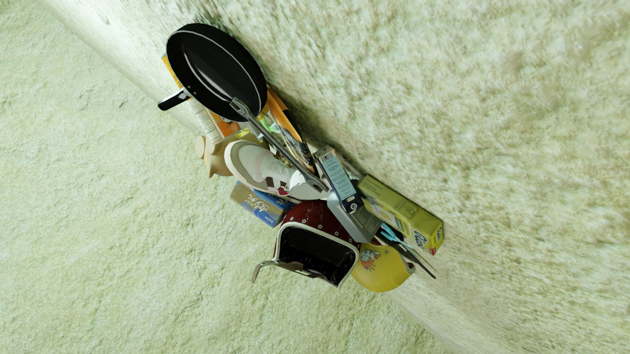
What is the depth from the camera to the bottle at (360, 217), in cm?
97.0
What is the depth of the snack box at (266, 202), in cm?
129.6
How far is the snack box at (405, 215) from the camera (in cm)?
87.8
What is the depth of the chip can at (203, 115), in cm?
98.8
